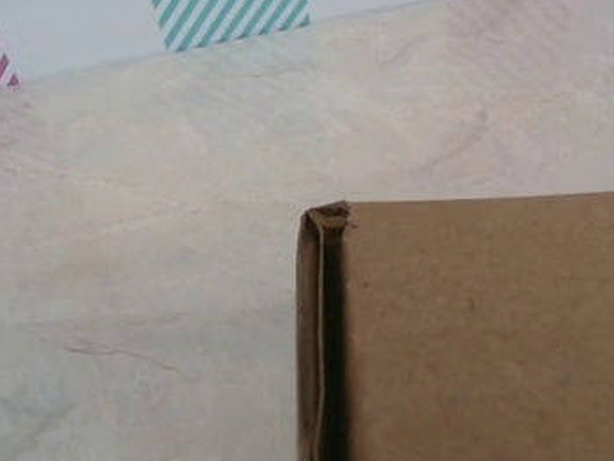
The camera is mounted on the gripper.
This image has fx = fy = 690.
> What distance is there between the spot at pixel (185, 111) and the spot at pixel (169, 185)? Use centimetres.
I get 5.9 centimetres.
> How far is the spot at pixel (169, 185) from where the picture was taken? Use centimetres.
Maybe 34.3 centimetres.
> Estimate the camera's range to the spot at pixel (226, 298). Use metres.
Roughly 0.289 metres.
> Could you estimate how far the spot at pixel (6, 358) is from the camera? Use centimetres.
Maybe 28.0 centimetres.
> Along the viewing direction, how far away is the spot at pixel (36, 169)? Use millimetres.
It's roughly 364 millimetres from the lens.
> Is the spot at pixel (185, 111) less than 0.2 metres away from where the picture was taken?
No.
